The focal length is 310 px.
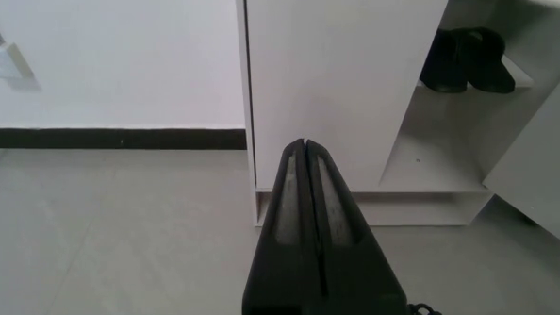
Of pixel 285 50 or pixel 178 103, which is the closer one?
pixel 285 50

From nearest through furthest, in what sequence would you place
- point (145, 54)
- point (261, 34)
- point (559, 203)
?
point (261, 34) < point (559, 203) < point (145, 54)

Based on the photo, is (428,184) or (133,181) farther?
(133,181)

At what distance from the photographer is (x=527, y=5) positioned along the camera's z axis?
1.778 feet

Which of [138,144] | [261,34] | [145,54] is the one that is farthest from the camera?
[138,144]

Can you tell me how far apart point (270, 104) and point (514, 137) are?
454 mm

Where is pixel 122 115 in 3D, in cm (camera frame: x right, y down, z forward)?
(-40.4, -10.8, 79.1)

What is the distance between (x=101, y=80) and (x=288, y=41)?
0.55m

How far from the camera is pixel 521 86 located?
527mm

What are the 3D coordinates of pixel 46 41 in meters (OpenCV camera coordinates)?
(-0.497, -0.248, 0.660)

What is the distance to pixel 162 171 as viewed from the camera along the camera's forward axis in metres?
0.81

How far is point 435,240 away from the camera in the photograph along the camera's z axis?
2.268ft

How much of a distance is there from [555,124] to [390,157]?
0.904ft

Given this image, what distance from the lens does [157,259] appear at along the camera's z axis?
64.8cm

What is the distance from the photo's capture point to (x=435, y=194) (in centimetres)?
74.0

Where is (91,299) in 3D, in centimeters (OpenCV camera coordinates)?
(-36.5, 27.5, 59.3)

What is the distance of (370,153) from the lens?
1.751ft

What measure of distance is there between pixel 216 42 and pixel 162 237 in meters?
0.44

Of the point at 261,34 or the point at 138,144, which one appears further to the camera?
the point at 138,144

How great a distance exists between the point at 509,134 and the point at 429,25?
1.081 feet

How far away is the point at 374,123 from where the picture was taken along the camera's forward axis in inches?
19.11

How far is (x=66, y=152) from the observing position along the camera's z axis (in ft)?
2.82

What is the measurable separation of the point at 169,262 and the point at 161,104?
14.93 inches
